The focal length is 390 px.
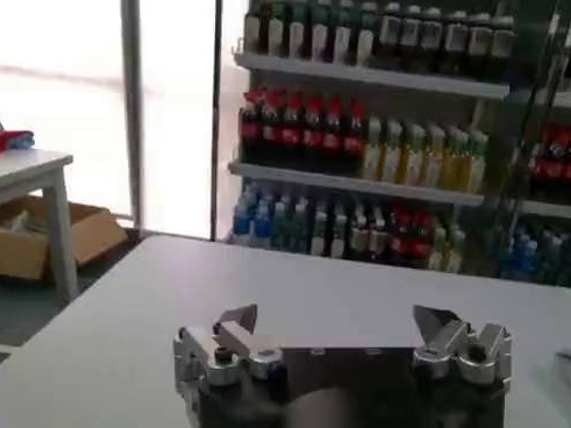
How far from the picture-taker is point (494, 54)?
3.830 ft

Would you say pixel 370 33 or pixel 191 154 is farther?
pixel 191 154

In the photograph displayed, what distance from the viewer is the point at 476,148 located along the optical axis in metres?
1.25

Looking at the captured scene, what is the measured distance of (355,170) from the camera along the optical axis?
1.33 meters

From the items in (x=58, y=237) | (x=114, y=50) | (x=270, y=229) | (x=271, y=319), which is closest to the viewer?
(x=271, y=319)

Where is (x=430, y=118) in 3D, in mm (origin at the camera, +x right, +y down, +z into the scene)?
(606, -399, 1558)

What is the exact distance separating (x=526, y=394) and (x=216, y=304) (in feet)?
1.15

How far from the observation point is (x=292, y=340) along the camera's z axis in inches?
16.51

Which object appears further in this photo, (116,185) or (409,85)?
(116,185)

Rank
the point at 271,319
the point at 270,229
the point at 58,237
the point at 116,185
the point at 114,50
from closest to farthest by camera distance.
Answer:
the point at 271,319 → the point at 58,237 → the point at 270,229 → the point at 114,50 → the point at 116,185

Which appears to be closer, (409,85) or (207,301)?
(207,301)

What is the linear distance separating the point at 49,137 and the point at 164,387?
2.23 m

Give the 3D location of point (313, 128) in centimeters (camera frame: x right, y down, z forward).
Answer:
(9.7, -28.8, 129.7)

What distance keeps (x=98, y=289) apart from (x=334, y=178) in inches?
36.77

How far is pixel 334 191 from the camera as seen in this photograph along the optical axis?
1.57 meters

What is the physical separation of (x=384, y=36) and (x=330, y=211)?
636 millimetres

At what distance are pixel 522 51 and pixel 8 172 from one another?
4.610 feet

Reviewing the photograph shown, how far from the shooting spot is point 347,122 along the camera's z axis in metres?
1.30

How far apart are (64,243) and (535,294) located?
1138 millimetres

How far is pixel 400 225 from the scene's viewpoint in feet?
4.41

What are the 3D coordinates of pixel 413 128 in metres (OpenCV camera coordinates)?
(0.439, -0.292, 1.285)

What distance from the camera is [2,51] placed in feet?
6.69

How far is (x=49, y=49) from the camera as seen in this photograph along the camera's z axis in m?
2.00
